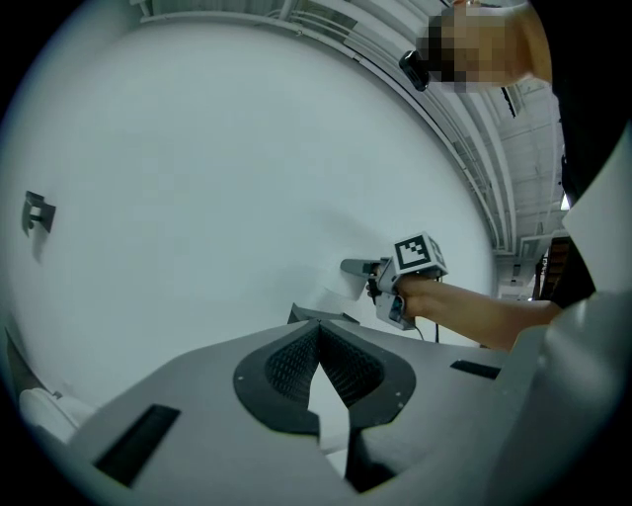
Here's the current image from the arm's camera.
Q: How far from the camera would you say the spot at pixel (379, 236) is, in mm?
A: Maybe 531 mm.
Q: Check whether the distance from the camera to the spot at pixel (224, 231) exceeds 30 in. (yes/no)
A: No.
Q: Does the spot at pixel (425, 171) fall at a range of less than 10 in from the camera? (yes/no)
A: No.
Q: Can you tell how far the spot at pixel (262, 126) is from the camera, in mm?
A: About 368 mm from the camera.
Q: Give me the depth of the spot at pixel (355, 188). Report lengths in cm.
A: 49.6 cm or so.
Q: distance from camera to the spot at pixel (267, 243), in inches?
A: Approximately 14.5 in.
